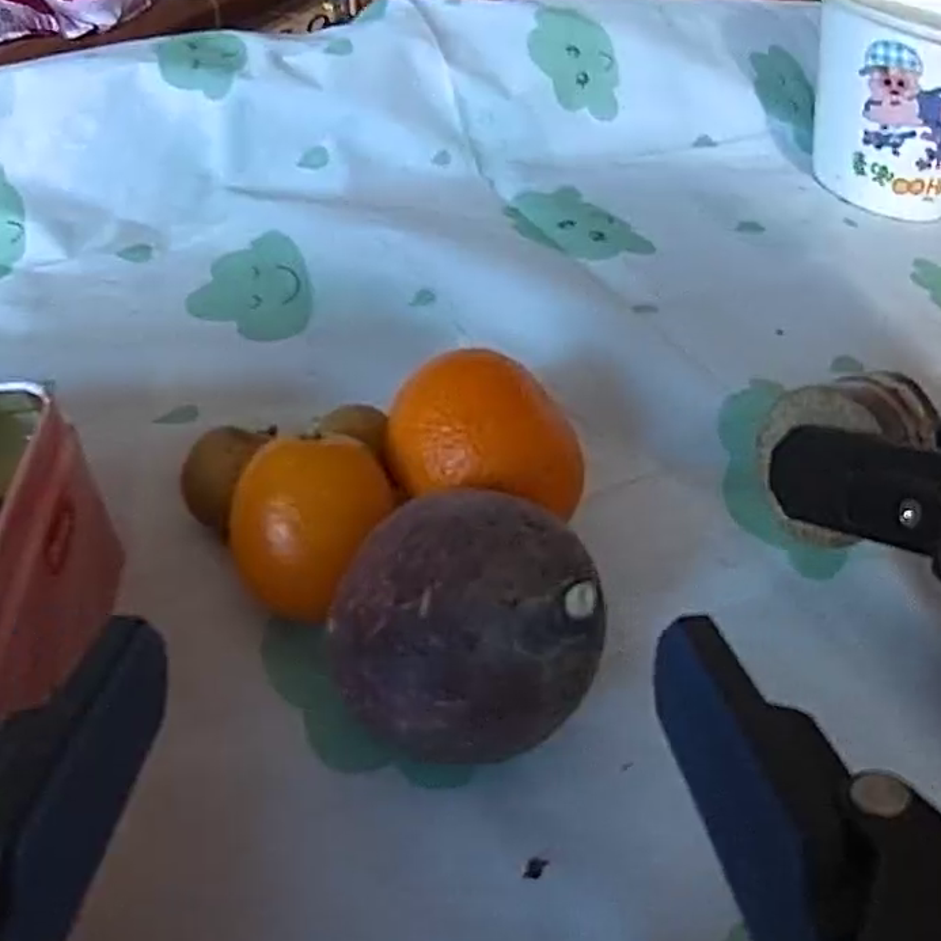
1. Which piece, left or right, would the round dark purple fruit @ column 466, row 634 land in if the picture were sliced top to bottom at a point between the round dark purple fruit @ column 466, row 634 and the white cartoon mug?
left
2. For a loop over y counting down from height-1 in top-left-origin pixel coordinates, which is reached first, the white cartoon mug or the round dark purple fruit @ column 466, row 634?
the round dark purple fruit
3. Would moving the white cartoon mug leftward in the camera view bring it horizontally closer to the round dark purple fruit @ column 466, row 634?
yes
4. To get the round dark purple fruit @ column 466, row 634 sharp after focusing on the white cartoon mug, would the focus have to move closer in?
yes
